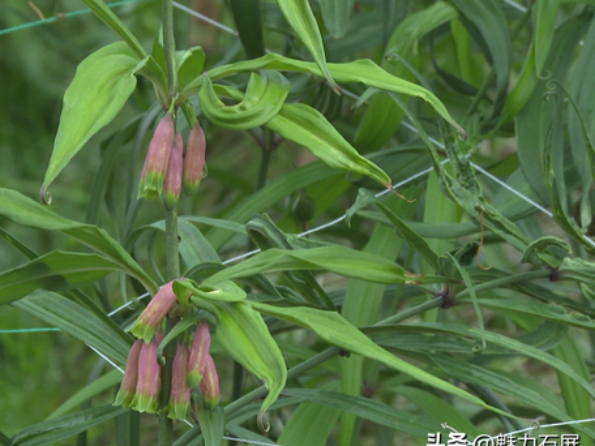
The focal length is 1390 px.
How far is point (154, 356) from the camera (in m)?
0.479
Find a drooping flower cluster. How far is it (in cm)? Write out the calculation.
Pixel: (183, 374)
Endpoints: (116, 394), (213, 360)
Size in the image = √((213 − 116)² + (394 − 360)²) = 103 px
Actual size ≈ 3.6 cm
Distance from the camera = focal length × actual size ÷ size in the image = 1390 × 3.6 ÷ 103 = 48.6 cm
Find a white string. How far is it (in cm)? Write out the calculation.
Pixel: (512, 189)
Endpoints: (471, 163), (553, 217)
Size in the image = √((553 − 471)² + (217 − 163)²) = 98 px
Actual size ≈ 4.7 cm
Distance from the camera = focal length × actual size ÷ size in the image = 1390 × 4.7 ÷ 98 = 66.7 cm
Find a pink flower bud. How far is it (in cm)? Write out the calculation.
Pixel: (157, 159)
Endpoints: (146, 197), (170, 114)
Size in the image = √((170 − 146)² + (197 − 114)²) = 86 px
Actual size ≈ 3.0 cm
Distance from the camera = focal length × actual size ÷ size in the image = 1390 × 3.0 ÷ 86 = 48.5 cm
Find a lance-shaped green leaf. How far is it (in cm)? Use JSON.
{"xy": [31, 217], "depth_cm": 47.5}
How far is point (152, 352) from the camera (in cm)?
47.8
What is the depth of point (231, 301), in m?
0.461
